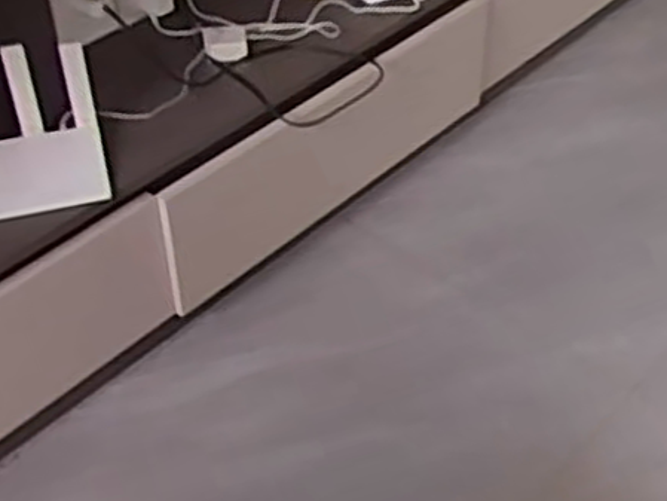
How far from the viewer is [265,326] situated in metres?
1.428

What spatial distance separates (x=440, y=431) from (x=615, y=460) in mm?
210

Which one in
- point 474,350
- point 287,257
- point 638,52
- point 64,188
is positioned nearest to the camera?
point 64,188

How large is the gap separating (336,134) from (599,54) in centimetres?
80.9

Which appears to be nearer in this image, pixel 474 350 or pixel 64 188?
pixel 64 188

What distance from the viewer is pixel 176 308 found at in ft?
4.367

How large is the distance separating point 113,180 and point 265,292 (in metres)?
0.361

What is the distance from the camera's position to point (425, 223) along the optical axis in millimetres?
1598

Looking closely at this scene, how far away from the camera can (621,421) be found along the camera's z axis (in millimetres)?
1270

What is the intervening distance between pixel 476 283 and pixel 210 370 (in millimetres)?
408

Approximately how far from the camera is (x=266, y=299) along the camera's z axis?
1471 millimetres

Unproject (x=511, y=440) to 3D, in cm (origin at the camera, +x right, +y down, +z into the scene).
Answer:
(21.4, 22.8, 123.8)

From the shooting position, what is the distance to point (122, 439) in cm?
126.9

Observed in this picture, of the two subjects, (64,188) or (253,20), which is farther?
(253,20)

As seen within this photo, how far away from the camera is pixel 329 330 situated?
1414mm

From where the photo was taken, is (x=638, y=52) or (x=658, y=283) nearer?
(x=658, y=283)

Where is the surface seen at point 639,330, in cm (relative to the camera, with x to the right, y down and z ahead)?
(41.8, 11.0, 140.1)

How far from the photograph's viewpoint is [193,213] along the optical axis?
1268mm

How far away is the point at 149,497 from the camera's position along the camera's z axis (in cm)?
119.8

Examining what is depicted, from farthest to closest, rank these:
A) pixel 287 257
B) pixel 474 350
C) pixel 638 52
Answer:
pixel 638 52, pixel 287 257, pixel 474 350

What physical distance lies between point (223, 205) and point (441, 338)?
0.344 meters

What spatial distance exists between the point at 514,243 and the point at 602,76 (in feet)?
1.692

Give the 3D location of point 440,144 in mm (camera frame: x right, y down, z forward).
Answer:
(177, -175, 1704)
